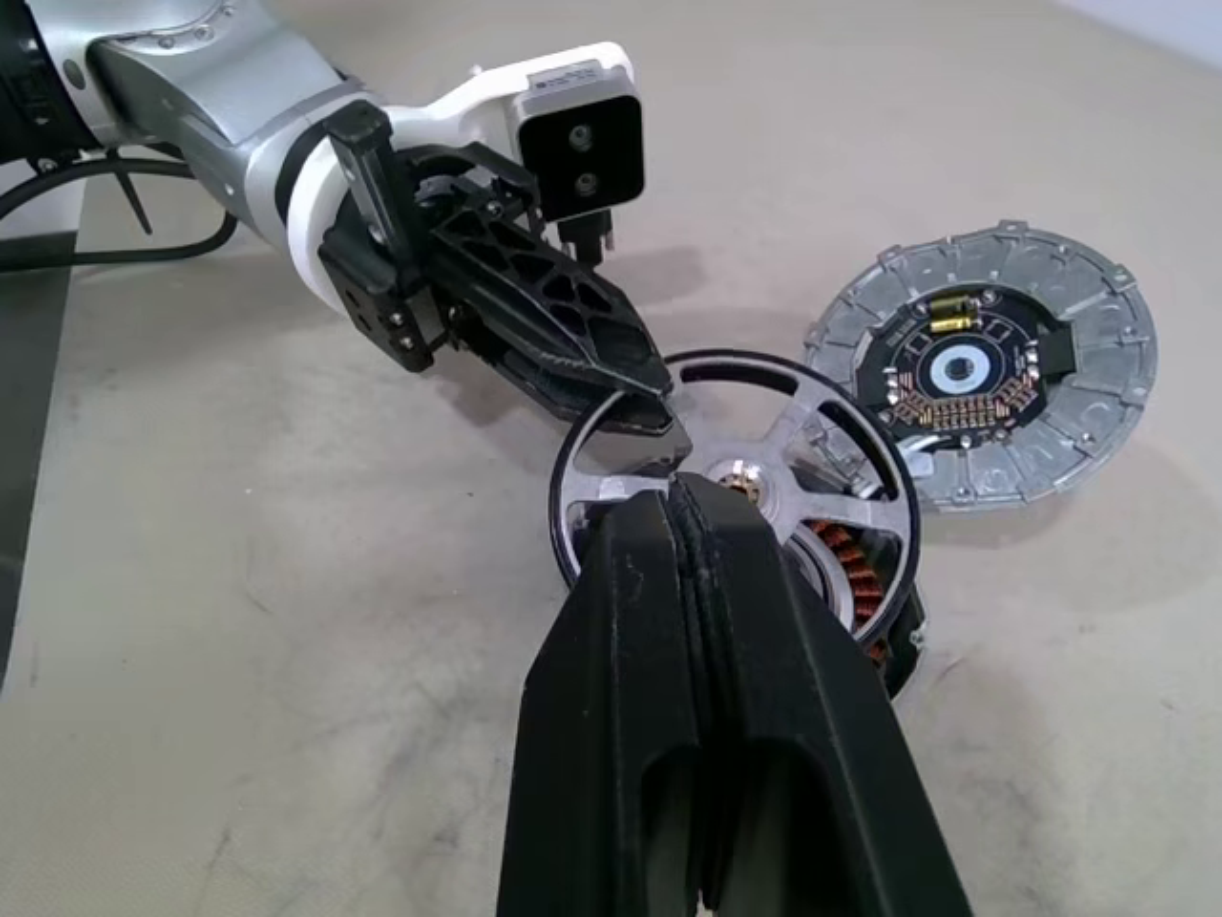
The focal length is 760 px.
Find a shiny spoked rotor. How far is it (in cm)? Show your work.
Location: (842, 514)
Endpoints: (563, 445), (920, 522)
Apparent size = sqrt((920 - 563)^2 + (522 - 445)^2) = 365 px
True size: about 8.3 cm
Depth = focal length * true size / apparent size = 760 * 8.3 / 365 = 17.3 cm
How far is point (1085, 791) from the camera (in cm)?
17.9
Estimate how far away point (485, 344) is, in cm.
20.9
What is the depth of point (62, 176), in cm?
24.5
